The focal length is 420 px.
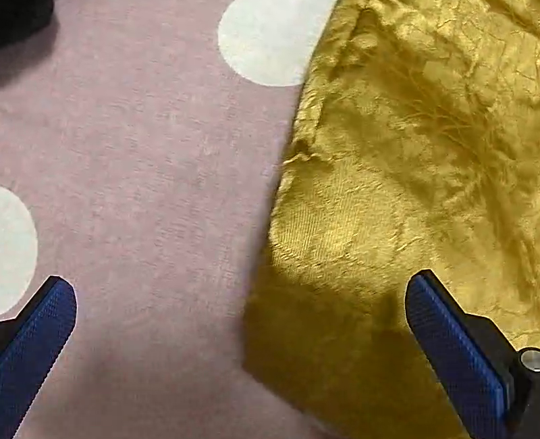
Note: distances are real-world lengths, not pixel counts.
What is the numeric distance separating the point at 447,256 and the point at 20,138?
217 mm

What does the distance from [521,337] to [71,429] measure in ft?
0.685

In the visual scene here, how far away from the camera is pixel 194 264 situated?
0.187 m

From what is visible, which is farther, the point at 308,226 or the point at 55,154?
the point at 55,154

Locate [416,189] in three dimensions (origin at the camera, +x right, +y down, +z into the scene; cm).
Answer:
(5.9, -1.1, 15.7)

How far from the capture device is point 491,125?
176 mm

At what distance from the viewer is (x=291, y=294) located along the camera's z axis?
152 mm

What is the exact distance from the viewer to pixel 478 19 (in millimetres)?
189

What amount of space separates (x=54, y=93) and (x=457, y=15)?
22.7 centimetres

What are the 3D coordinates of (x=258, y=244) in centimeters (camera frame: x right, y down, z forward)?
(-0.5, 1.1, 19.0)

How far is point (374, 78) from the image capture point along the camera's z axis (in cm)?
16.7

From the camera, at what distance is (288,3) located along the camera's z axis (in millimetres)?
207

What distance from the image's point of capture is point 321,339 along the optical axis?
15.8 centimetres

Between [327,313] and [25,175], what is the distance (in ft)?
0.537

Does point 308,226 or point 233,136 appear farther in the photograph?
point 233,136

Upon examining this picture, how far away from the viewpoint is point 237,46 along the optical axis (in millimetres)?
202

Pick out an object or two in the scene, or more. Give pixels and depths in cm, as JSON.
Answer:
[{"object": "gold jacket", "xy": [477, 121], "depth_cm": 17.5}]
